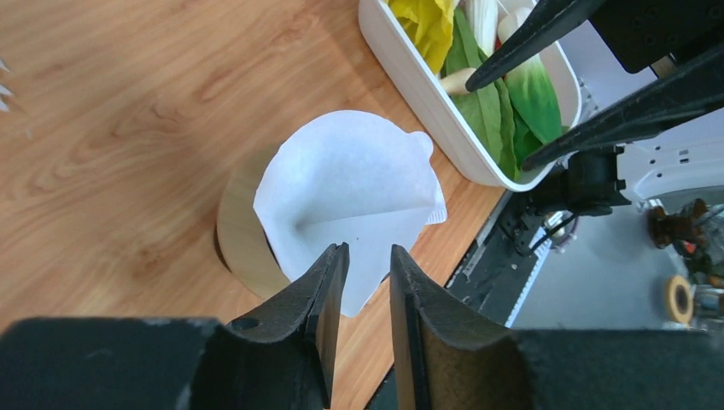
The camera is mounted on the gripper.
1. Estimate the distance between the camera and the white tub at (x=405, y=67). Give it in millimeters. Tell me briefly.
Depth: 443 mm.
2. How far do the fingertips need to slide left or right to match up with the white tub at (x=405, y=67) in millimeters? Tell me briefly.
Approximately 45 mm to the right.
